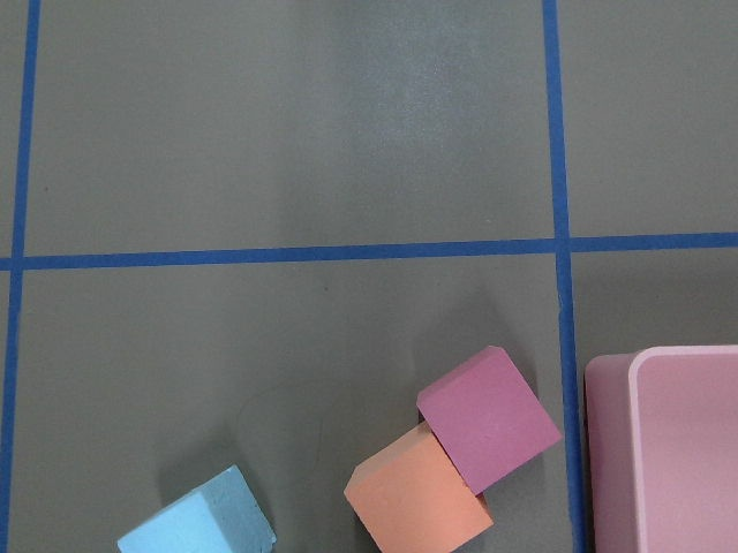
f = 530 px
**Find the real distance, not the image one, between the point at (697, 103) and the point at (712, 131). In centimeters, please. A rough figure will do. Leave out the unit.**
2

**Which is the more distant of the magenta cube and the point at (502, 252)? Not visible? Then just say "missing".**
point at (502, 252)

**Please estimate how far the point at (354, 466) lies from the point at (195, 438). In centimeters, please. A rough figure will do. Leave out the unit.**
12

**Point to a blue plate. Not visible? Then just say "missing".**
missing

